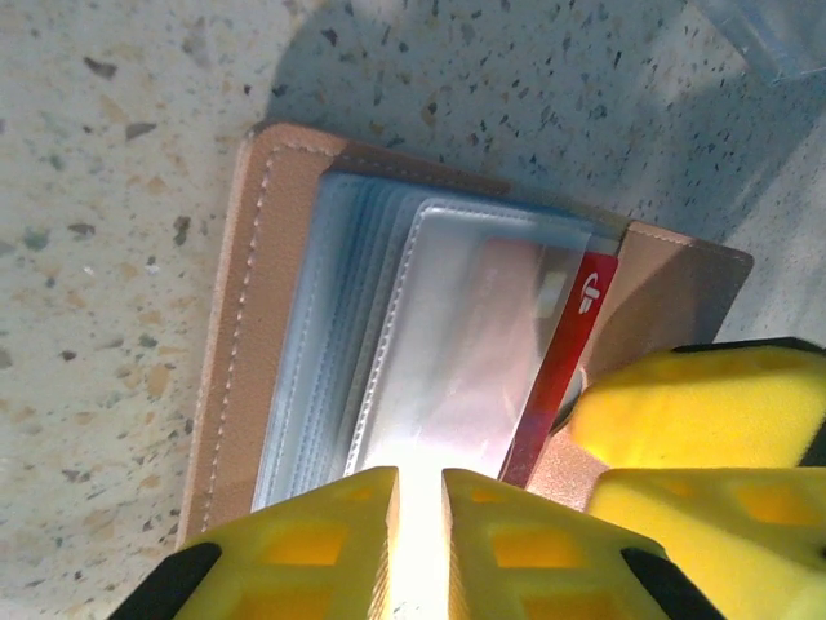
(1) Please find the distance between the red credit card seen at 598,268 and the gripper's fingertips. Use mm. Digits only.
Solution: 67
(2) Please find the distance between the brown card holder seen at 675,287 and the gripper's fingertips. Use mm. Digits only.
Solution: 105
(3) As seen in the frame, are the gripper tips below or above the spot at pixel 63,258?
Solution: below
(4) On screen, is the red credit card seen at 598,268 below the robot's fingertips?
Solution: no
